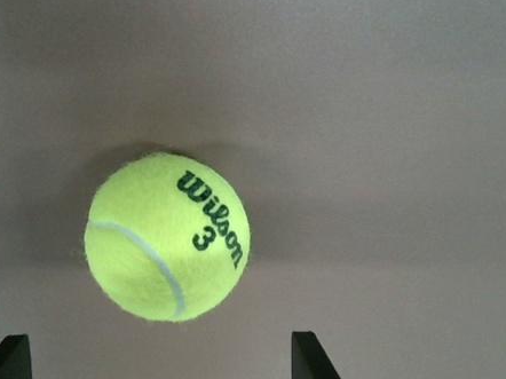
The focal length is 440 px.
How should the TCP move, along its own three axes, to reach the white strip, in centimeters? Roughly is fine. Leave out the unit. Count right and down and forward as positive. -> [-1, -4, 0]
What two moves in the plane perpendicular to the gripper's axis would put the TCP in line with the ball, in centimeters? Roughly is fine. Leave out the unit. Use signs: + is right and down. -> [0, -4]
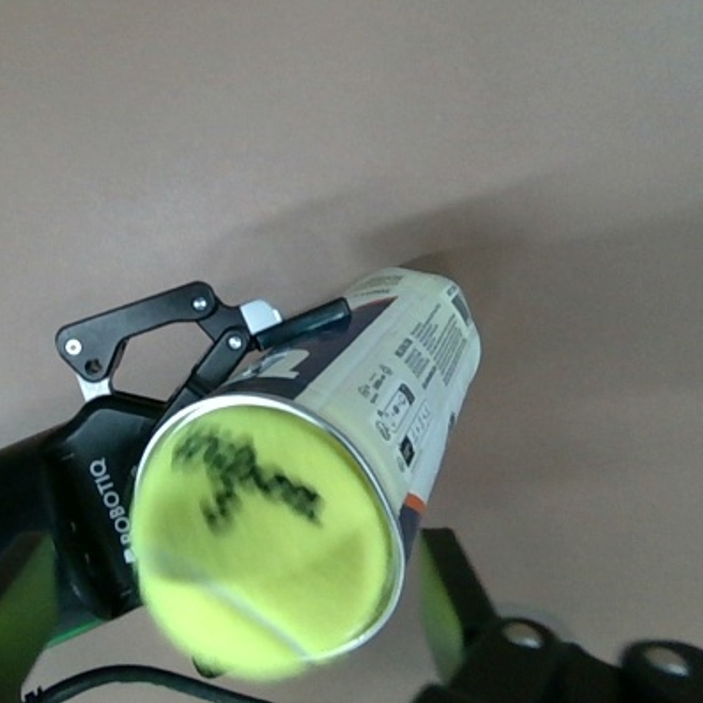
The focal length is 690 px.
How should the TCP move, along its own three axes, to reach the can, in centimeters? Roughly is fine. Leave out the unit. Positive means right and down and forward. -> [3, -4, 1]
